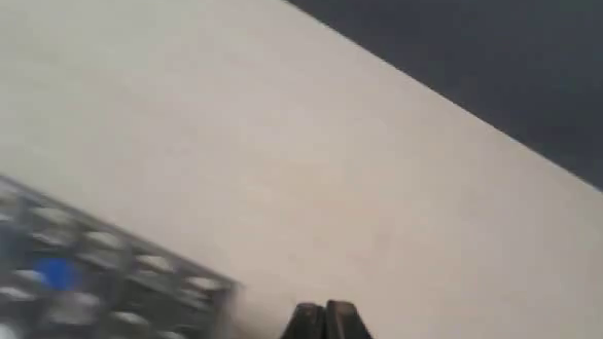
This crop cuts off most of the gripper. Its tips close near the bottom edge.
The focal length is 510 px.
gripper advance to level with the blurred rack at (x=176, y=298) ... 12.6cm
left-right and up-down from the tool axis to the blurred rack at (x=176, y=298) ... 7.5cm left, 6.5cm down
